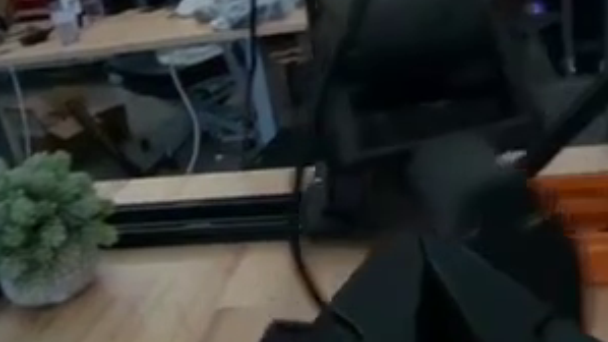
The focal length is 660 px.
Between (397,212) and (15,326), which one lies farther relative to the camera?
(15,326)

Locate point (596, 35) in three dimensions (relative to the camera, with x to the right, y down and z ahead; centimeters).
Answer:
(147.6, -68.1, 316.3)

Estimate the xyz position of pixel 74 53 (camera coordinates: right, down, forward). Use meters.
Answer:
(-0.770, -0.397, 2.295)

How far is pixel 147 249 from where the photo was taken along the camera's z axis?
30.01 inches

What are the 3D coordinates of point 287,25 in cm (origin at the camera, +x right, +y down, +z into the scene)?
(-4.8, -47.7, 215.9)

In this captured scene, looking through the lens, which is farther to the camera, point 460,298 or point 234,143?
point 234,143

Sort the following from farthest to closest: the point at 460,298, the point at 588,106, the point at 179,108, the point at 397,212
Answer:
the point at 179,108, the point at 588,106, the point at 397,212, the point at 460,298

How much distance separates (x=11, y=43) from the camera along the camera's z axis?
8.243 feet

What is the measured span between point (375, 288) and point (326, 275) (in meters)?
0.573

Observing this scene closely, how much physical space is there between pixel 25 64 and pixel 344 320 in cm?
246.3

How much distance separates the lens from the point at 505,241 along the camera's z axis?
0.716 feet

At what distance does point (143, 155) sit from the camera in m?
3.335

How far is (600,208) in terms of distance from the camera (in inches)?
25.11

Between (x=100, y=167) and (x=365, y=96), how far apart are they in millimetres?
3176

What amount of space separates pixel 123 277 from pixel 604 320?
47.6cm

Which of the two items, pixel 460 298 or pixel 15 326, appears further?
pixel 15 326

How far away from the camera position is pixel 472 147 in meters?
0.247

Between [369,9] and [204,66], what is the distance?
123.50 inches

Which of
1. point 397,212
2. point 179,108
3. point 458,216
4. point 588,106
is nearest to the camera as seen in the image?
point 458,216

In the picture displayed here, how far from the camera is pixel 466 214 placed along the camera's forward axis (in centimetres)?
21.8

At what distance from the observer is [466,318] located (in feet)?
0.244

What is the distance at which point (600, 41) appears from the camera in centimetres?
315.3

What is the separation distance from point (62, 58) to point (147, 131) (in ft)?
4.129
